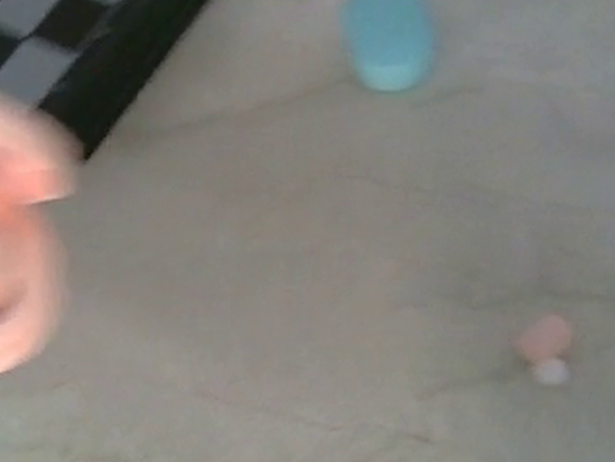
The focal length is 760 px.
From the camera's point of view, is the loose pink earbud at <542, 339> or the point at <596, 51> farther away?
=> It's the point at <596, 51>.
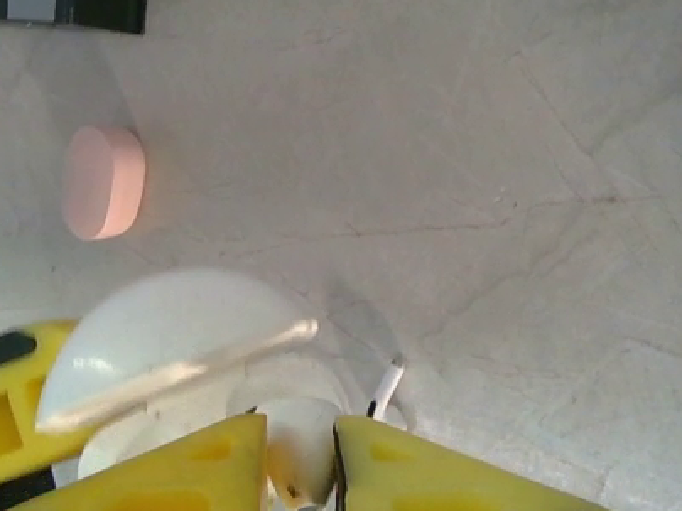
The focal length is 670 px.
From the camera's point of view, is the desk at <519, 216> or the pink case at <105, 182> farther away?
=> It's the pink case.
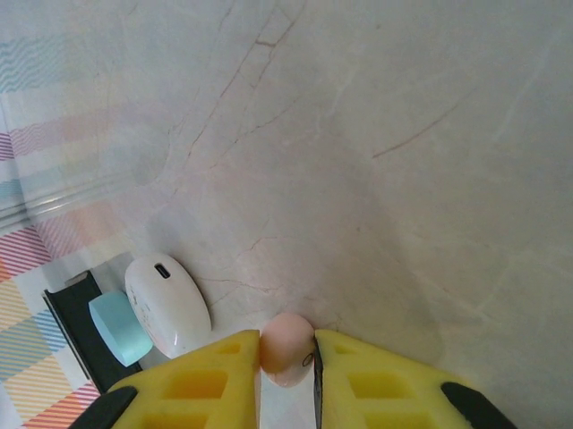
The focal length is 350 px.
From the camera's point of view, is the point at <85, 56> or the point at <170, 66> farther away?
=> It's the point at <85, 56>.
